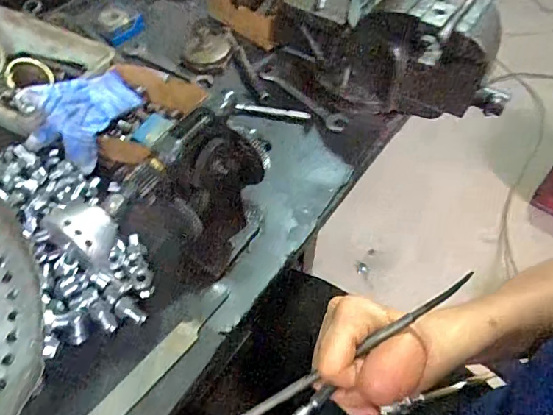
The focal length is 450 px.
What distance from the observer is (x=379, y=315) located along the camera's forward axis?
291mm

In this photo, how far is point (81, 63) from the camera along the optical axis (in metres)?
0.65

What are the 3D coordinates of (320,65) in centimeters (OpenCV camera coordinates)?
(6.3, -20.5, 64.9)

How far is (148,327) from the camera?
1.463 feet

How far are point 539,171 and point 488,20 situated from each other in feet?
4.86

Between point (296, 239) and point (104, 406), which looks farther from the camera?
point (296, 239)

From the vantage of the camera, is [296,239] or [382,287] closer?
[296,239]

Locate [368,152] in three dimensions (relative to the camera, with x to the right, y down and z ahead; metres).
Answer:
(0.133, -0.080, 0.663)

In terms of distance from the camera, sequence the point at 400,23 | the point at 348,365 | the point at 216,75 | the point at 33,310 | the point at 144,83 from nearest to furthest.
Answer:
the point at 348,365 → the point at 33,310 → the point at 400,23 → the point at 144,83 → the point at 216,75

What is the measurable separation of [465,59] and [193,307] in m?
0.45

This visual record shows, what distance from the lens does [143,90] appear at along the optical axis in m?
0.63

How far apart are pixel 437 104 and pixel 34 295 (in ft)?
1.80

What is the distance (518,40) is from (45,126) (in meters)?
2.20

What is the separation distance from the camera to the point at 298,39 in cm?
66.4

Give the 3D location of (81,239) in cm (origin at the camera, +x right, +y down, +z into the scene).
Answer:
(-13.2, 2.1, 29.5)

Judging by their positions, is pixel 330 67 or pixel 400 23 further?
pixel 330 67

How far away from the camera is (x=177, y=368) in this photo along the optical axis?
0.43 meters

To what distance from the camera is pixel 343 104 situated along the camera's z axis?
65.7cm

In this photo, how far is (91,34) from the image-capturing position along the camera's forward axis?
2.455 feet

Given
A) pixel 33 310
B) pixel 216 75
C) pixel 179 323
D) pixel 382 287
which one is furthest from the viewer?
pixel 382 287

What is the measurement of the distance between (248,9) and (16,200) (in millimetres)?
464

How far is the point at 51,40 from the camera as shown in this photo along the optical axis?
640mm

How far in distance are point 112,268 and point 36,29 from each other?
0.43 metres
